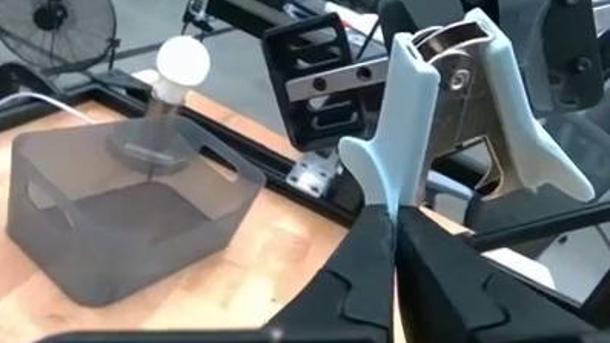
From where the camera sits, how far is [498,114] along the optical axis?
118 mm

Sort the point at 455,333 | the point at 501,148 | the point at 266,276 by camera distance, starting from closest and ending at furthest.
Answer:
the point at 455,333 < the point at 501,148 < the point at 266,276

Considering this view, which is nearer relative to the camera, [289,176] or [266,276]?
[266,276]

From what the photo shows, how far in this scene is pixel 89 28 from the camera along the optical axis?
2.336 meters

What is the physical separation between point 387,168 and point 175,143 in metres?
0.487

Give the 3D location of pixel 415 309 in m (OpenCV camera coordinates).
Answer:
(0.019, 0.023, 0.085)

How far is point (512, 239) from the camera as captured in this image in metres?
0.612

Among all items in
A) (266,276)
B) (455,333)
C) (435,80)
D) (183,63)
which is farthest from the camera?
(183,63)

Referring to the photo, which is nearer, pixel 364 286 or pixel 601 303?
pixel 364 286

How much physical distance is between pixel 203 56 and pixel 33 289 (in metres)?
0.292

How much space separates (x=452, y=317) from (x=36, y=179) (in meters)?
0.387

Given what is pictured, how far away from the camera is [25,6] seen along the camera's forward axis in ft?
7.488

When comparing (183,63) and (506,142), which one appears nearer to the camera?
(506,142)

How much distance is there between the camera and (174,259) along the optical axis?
44.5 cm

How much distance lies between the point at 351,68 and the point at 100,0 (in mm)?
2415

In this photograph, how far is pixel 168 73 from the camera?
1.823 ft

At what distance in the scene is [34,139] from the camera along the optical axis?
0.407 m

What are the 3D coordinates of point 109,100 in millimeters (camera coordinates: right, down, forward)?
(-256, -94, 671)

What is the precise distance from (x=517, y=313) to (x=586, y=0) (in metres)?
0.146

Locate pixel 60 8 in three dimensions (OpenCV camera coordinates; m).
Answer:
(-1.099, -0.738, 2.277)

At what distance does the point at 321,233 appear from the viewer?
0.620 meters

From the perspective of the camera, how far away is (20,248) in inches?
16.57

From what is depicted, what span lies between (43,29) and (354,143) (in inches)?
101.45
